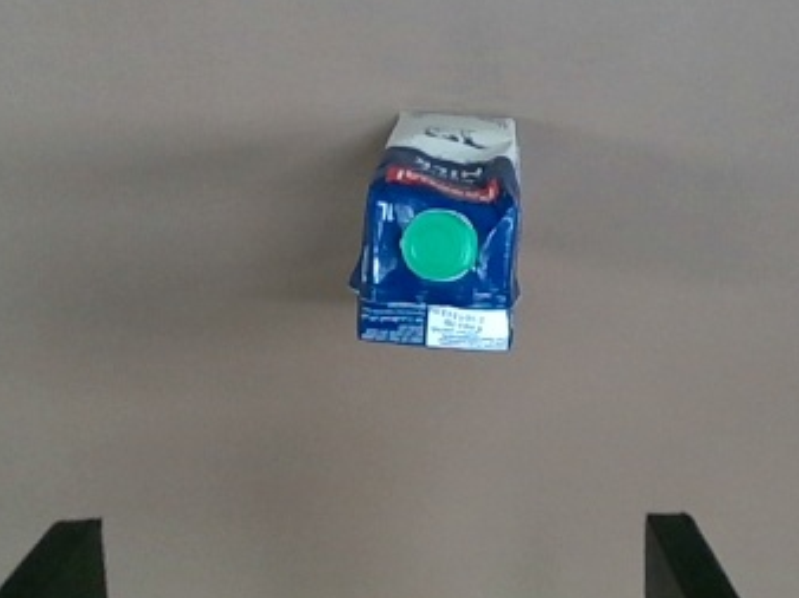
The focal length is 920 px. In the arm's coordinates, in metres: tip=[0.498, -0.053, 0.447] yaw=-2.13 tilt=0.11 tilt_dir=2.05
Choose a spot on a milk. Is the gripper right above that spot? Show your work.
Milk: pixel (440, 244)
Spot straight below the gripper: (436, 216)
Offset right in the image ≈ 0.002 m
Offset up in the image ≈ -0.011 m
Image right, in the arm's axes = (cos(yaw), sin(yaw)) = (cos(-2.13), sin(-2.13)) = (-0.531, -0.848)
Image up, in the arm's axes = (-sin(yaw), cos(yaw)) = (0.848, -0.531)
Move = offset right × image right + offset up × image up = 0.002 × (-0.531, -0.848) + (-0.011) × (0.848, -0.531) = (-0.010, 0.004) m
Target = tip + move = (0.498, -0.053) + (-0.010, 0.004) = (0.488, -0.049) m
Length of the move = √((-0.010)² + 0.004²) = 0.011 m
Lined up (within 0.02 m)? 0.011 < 0.02, so yes
